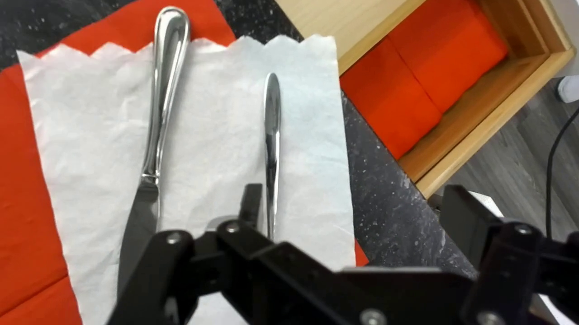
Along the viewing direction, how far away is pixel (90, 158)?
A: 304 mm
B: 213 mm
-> B
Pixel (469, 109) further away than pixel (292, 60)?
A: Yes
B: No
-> A
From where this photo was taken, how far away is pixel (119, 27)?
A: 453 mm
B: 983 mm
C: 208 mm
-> C
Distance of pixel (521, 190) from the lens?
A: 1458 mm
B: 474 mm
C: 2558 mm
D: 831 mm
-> A
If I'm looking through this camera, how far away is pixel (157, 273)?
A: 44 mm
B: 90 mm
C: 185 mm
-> B
